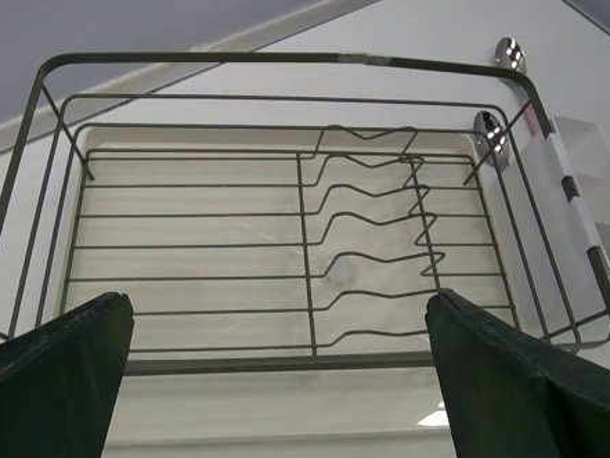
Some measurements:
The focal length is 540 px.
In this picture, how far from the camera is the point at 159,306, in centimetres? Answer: I'd say 42.6 cm.
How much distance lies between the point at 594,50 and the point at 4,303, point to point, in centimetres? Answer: approx 74.8 cm
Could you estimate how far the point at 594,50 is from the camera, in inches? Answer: Roughly 28.2 in from the viewpoint.
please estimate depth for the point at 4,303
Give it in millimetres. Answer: 431 mm, roughly.
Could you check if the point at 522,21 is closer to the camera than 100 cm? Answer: yes
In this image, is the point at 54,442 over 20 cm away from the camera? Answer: no
